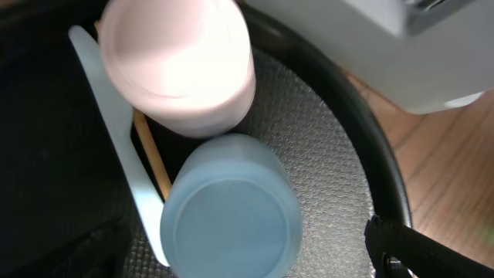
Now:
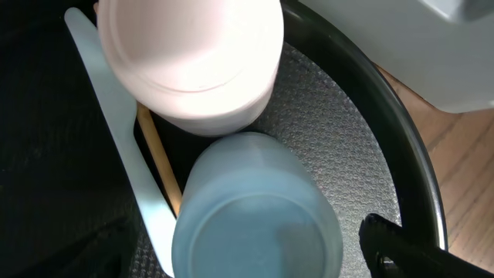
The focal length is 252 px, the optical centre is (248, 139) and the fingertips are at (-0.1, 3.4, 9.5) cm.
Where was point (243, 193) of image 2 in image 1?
[219, 178]
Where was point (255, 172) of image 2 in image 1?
[232, 162]
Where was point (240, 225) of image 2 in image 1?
[217, 203]
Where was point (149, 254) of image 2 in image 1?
[144, 245]
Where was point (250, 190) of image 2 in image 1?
[226, 175]
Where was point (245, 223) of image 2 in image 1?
[221, 201]
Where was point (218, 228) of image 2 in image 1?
[199, 205]
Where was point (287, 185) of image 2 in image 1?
[255, 172]
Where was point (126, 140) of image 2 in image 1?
[123, 142]
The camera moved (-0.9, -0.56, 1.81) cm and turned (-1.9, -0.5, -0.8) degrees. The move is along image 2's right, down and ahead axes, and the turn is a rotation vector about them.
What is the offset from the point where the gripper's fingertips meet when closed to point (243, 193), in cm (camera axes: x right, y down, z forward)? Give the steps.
Match in image 1: (219, 178)
Lens distortion: small
Without the rotation = (219, 178) rotated by (1.9, 0.5, 0.8) degrees = (221, 169)
Parallax in y = 169 - 193 = -24 px
Pixels from centre = 169 - 139 = 30 px
Depth = (focal length * move down - pixels from centre * move ahead) / parallax = (252 * (-0.56) - 30 * 1.81) / (-24) = (-141.12 - 54.3) / (-24) = -195.42 / (-24) = 8.1 cm
Right of the camera = (x - centre x) * depth / focal length = (243 - 248) * 8.1 / 252 = -0.2 cm
Down from the camera = (y - centre y) * depth / focal length = (193 - 139) * 8.1 / 252 = 1.7 cm
From the fingertips = (right, down, depth) - fingertips = (-0.2, 1.7, 8.1) - (-0.1, 3.4, 9.5) = (-0.1, -1.7, -1.4) cm
Is that point where the fingertips would close? no
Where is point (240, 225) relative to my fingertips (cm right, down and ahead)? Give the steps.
Match in image 1: (217, 203)
Lens distortion: small
Without the rotation = (217, 203) rotated by (1.9, 0.5, 0.8) degrees = (219, 194)
Parallax in y = 194 - 225 = -31 px
Pixels from centre = 194 - 139 = 55 px
Depth = (focal length * move down - pixels from centre * move ahead) / parallax = (252 * (-0.56) - 55 * 1.81) / (-31) = (-141.12 - 99.55) / (-31) = -240.67 / (-31) = 7.8 cm
Right of the camera = (x - centre x) * depth / focal length = (240 - 248) * 7.8 / 252 = -0.2 cm
Down from the camera = (y - centre y) * depth / focal length = (225 - 139) * 7.8 / 252 = 2.7 cm
From the fingertips = (right, down, depth) - fingertips = (-0.2, 2.7, 7.8) - (-0.1, 3.4, 9.5) = (-0.1, -0.7, -1.7) cm
Is that point where the fingertips would close? maybe
